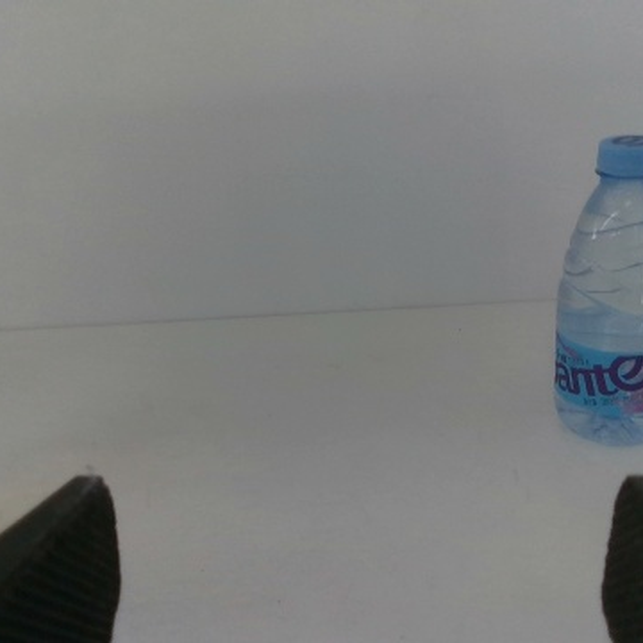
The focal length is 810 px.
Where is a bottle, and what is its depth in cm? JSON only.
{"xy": [624, 274], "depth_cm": 41.5}
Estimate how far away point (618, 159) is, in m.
0.40
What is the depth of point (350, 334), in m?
0.61
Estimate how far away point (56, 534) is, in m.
0.10
